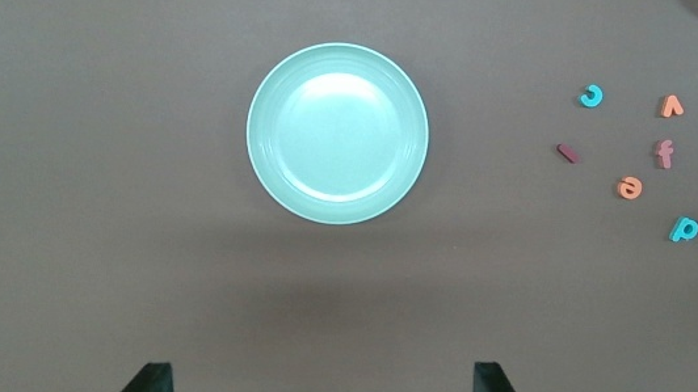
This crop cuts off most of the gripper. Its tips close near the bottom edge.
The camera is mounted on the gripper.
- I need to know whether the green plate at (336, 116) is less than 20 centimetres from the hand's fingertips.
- Nope
